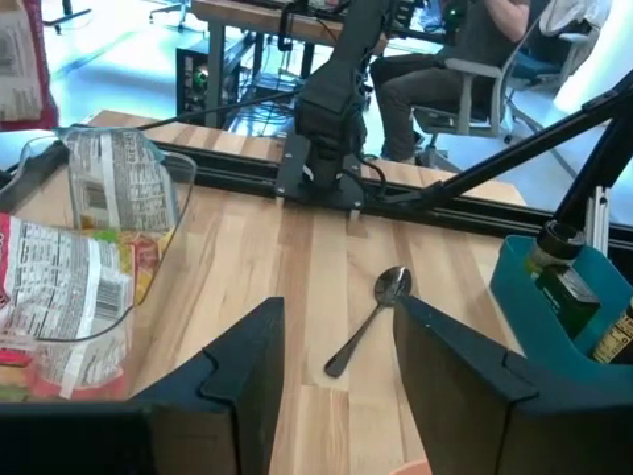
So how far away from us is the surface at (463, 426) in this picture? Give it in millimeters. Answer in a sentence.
The range from the camera to the surface at (463, 426) is 72 mm.

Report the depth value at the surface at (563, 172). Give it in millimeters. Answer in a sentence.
In this image, the depth of the surface at (563, 172) is roughly 2939 mm.

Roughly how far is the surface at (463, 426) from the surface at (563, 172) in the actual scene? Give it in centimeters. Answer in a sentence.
The direct distance between the surface at (463, 426) and the surface at (563, 172) works out to 334.8 cm.

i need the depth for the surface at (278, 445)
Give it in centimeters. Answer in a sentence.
The surface at (278, 445) sits 33.1 cm from the camera.

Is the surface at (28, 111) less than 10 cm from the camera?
no

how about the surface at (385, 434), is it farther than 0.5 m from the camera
no

